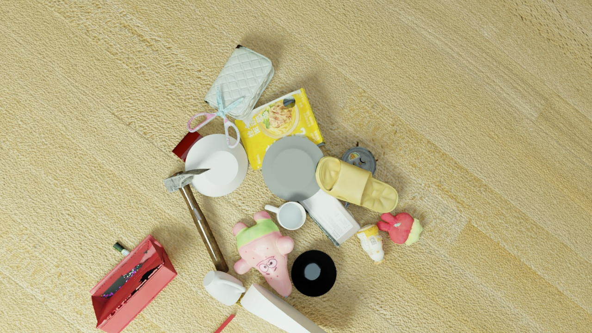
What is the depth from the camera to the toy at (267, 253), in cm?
112.9
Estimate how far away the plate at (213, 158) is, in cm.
113.9
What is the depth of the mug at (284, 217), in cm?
115.3
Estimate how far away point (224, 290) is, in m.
1.06
